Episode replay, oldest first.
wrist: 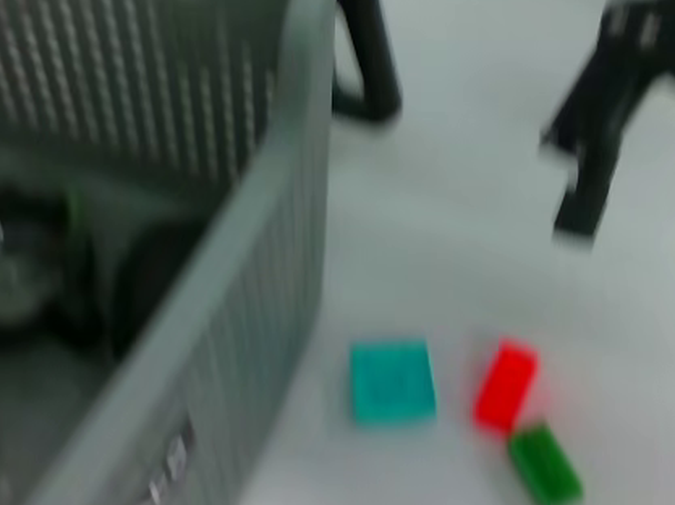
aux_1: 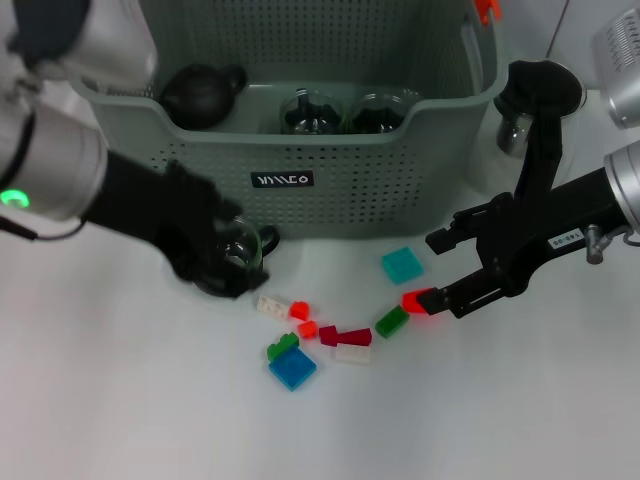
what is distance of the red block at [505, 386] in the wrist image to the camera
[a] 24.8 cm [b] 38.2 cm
[b]
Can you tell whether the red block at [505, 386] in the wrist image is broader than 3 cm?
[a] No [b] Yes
[a]
